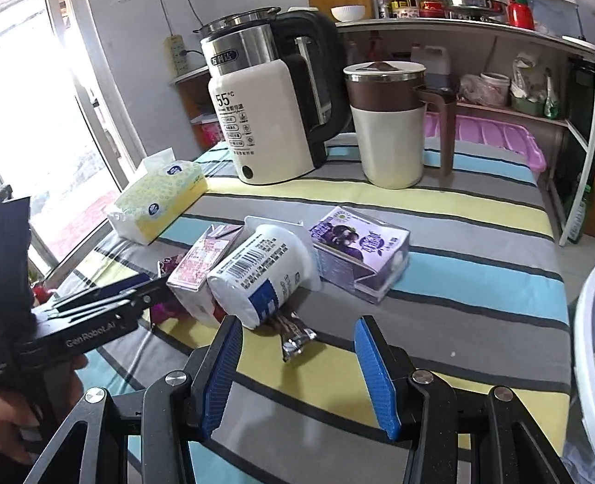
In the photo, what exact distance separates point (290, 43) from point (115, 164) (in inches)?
48.43

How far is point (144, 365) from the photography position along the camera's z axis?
0.201 meters

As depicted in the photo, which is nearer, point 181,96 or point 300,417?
point 300,417

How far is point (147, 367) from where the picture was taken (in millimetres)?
199

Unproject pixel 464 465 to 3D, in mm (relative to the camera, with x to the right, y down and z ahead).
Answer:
(94, 123, 100)

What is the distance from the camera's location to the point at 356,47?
977 millimetres

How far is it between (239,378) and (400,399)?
140mm

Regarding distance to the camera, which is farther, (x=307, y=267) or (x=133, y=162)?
(x=133, y=162)

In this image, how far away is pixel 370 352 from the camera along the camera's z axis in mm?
98

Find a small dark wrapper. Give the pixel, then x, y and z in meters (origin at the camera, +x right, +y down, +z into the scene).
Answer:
[293,335], at (-0.003, 0.061, 0.178)

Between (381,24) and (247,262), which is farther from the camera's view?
(381,24)

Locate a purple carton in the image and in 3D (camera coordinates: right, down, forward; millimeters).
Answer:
[358,251], at (42, 7, 196)

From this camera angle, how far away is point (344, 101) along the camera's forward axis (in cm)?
29.6

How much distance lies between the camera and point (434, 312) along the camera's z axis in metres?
0.183

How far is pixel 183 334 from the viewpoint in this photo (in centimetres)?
22.0

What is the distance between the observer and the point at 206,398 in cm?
7.1

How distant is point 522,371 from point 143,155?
1.492 meters

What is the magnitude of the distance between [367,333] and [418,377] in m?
0.033

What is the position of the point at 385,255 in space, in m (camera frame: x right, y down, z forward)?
(0.060, 0.009, 0.188)
